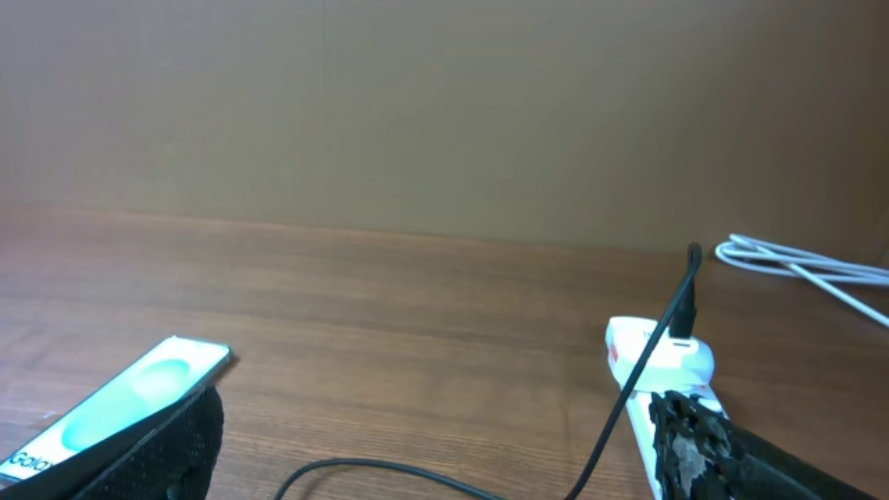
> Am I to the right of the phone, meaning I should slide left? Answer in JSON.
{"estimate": true}
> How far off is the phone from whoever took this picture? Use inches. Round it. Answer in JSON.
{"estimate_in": 14}
